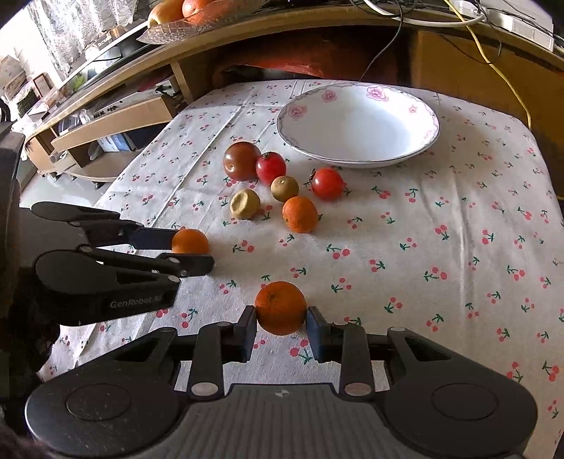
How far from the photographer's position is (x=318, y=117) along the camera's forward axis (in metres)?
0.30

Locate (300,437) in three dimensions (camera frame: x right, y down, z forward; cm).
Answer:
(0.3, 3.7, 4.1)

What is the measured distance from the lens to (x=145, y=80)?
1.475ft

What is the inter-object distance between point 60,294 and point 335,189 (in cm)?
21.6

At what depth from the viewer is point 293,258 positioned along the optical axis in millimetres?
211

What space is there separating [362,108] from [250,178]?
183 mm

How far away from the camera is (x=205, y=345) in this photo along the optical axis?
3.08 inches

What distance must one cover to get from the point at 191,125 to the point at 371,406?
0.44 meters

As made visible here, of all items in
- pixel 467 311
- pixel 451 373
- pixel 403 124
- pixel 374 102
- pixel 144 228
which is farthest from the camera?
pixel 374 102

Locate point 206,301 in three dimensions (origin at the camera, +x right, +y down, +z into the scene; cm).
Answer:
(-6.2, 4.2, 20.3)

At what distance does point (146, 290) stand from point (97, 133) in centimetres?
64.8

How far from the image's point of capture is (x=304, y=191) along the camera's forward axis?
0.25 meters

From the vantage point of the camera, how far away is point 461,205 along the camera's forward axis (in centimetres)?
20.0

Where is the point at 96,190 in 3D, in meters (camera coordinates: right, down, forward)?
(-0.814, -0.256, 0.909)

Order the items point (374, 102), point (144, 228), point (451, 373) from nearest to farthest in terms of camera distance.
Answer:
point (451, 373) < point (144, 228) < point (374, 102)

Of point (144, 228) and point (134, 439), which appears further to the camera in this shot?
point (144, 228)

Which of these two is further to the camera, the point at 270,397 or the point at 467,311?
the point at 467,311

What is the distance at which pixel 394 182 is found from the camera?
233 millimetres

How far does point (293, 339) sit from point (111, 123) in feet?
2.00

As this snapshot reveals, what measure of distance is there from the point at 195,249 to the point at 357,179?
0.17m

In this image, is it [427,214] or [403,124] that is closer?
[427,214]

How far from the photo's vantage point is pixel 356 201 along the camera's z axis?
23.0 centimetres

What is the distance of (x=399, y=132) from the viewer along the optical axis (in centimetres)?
26.4
